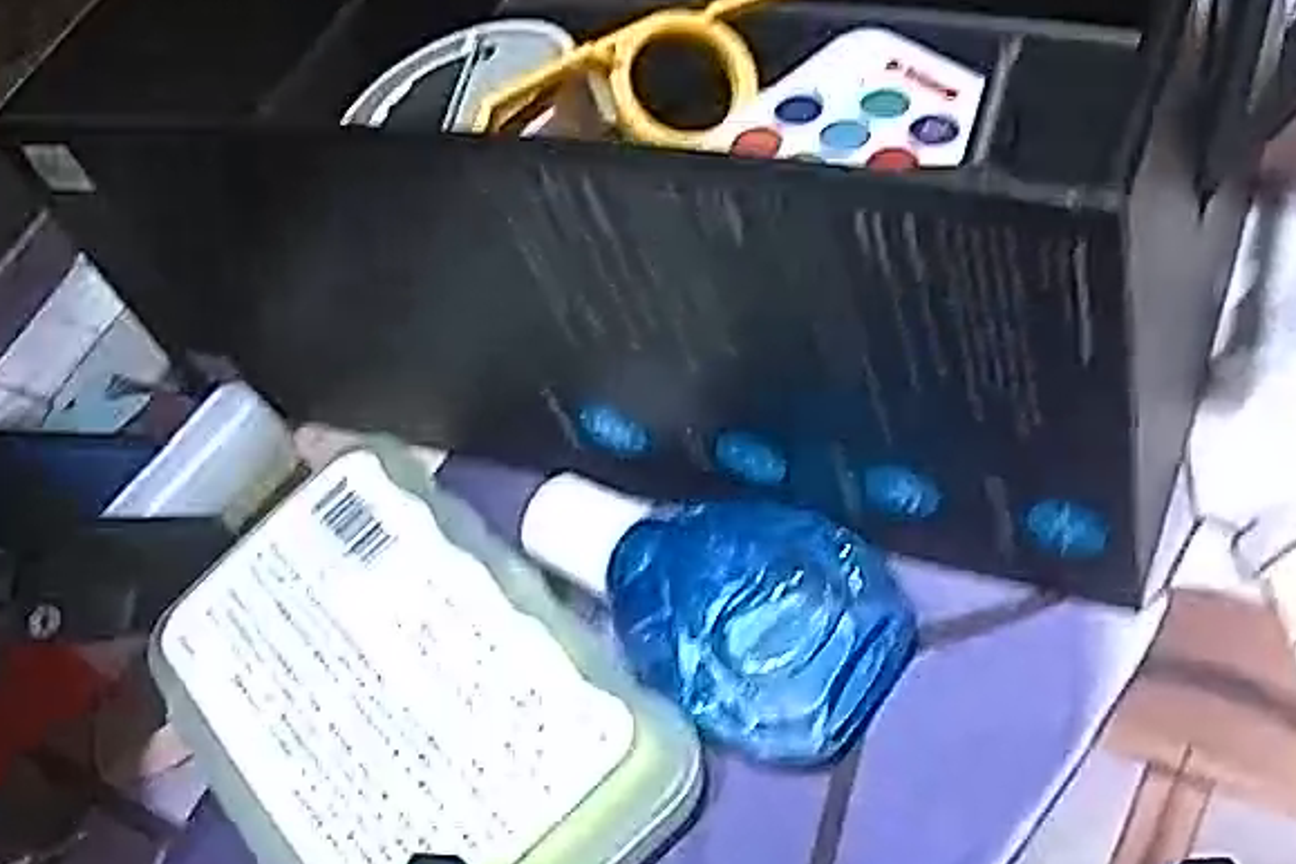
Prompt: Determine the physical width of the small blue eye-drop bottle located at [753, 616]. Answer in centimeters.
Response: 3.0 cm.

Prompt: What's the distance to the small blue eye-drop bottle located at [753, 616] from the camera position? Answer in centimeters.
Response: 17.5 cm.

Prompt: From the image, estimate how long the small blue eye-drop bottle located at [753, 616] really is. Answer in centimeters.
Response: 4.5 cm.

